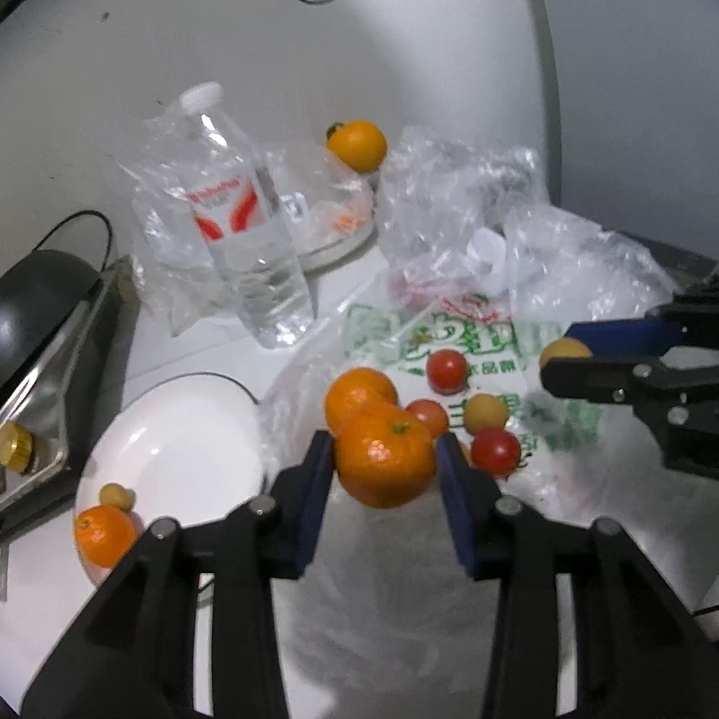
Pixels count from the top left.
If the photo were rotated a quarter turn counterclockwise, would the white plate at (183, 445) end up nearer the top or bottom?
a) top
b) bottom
b) bottom

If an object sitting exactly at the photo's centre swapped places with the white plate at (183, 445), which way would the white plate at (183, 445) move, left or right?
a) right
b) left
a) right

